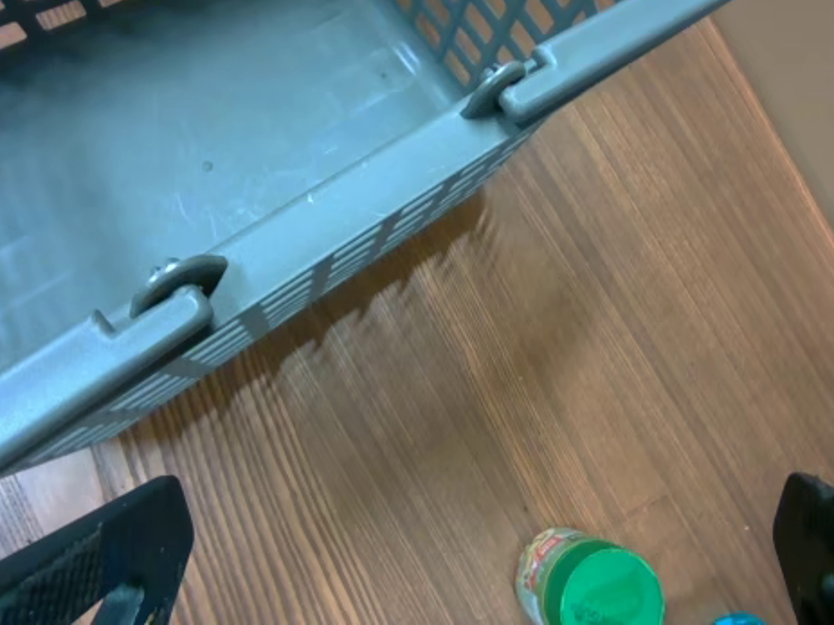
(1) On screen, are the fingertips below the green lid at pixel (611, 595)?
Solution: no
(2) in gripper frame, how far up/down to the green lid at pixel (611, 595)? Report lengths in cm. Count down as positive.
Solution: +22.6
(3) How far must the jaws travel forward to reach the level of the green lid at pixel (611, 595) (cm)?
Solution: 15.5
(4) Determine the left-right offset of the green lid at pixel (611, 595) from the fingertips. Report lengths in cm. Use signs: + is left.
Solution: -7.3
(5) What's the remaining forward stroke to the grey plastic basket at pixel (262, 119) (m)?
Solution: 0.339
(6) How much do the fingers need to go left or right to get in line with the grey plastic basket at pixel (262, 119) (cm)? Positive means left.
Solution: +15.3
